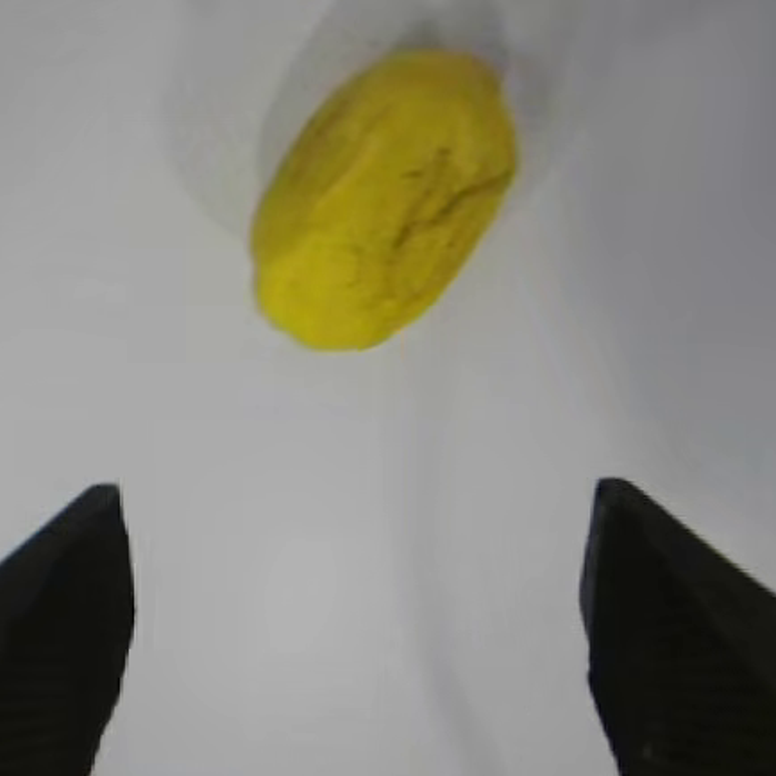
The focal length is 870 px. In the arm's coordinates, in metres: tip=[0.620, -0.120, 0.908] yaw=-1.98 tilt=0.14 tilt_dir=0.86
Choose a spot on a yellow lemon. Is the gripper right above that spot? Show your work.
Yellow lemon: pixel (383, 195)
Spot straight below the gripper: (396, 326)
Gap right in the picture: about -0.003 m
Gap up in the picture: about 0.032 m
Picture right, in the arm's axes = (cos(yaw), sin(yaw)) = (cos(-1.98), sin(-1.98)) = (-0.398, -0.917)
Picture up, in the arm's axes = (-sin(yaw), cos(yaw)) = (0.917, -0.398)
Move = gap right * picture right + gap up * picture up = -0.003 * (-0.398, -0.917) + 0.032 * (0.917, -0.398) = (0.031, -0.010) m
Target = tip + move = (0.620, -0.120) + (0.031, -0.010) = (0.651, -0.130) m
Length of the move = sqrt(0.031^2 + (-0.010)^2) = 0.033 m
Lined up (within 0.02 m)? 0.033 >= 0.02, so no
